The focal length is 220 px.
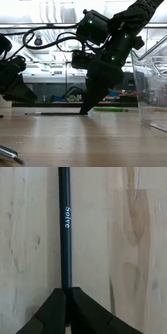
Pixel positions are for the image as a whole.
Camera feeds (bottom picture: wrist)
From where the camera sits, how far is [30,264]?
11.3cm

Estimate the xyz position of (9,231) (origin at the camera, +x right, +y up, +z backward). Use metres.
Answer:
(-0.041, 0.010, -0.116)

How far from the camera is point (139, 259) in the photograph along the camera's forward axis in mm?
121

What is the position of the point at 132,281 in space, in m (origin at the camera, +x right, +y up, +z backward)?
(0.025, -0.016, -0.118)

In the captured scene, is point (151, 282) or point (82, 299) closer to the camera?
point (82, 299)

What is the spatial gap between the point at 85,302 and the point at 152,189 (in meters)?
0.080

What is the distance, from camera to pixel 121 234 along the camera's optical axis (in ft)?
0.404

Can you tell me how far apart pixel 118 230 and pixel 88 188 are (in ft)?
0.097

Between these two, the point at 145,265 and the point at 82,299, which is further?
the point at 145,265

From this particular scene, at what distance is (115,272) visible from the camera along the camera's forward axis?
11.8cm

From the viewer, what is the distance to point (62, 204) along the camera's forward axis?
121mm

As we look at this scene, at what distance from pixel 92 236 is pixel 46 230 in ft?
0.083

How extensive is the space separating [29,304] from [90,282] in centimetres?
3.4

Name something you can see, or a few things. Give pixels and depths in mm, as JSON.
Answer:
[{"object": "thin black brush", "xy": [65, 218], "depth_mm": 119}]

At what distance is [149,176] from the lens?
0.436 ft

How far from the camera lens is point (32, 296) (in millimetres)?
110

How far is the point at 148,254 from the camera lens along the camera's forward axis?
12.2 cm
